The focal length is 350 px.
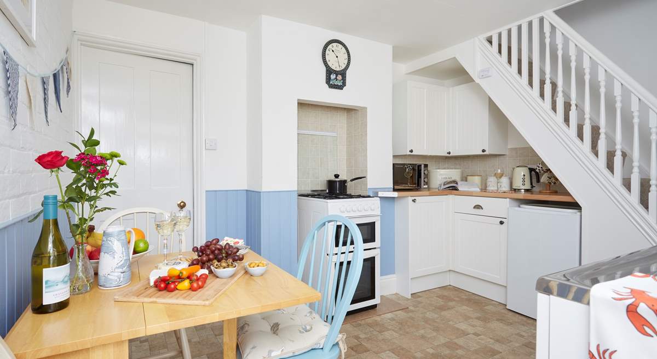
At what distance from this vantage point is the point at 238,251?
1.55 metres

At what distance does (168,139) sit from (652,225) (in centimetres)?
359

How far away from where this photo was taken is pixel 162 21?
9.42 feet

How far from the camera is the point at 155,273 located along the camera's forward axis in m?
1.25

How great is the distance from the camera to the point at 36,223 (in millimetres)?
1397

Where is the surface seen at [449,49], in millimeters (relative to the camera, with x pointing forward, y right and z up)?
(3668, 1253, 1353)

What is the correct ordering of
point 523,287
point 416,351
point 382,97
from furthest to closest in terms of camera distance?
point 382,97 → point 523,287 → point 416,351

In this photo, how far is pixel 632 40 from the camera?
296 centimetres

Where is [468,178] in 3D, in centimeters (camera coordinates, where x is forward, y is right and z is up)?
(396, 157, 1)

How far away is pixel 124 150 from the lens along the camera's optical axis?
2828 mm

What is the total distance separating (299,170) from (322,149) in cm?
33

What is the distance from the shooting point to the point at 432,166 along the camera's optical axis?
4336 mm

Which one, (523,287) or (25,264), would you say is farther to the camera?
(523,287)

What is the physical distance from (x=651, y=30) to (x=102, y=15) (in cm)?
430

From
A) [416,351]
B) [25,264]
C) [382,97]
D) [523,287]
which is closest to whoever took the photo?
[25,264]

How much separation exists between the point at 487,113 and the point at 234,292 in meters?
3.39

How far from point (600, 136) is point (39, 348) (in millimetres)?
3262

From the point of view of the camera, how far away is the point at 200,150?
3.00 m

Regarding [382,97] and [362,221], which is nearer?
[362,221]

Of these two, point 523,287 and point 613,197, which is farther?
point 523,287

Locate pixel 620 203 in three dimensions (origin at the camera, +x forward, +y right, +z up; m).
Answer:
(2.41, 1.99, -0.16)

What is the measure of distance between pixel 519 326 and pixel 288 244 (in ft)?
6.33

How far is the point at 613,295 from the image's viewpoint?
22.7 inches
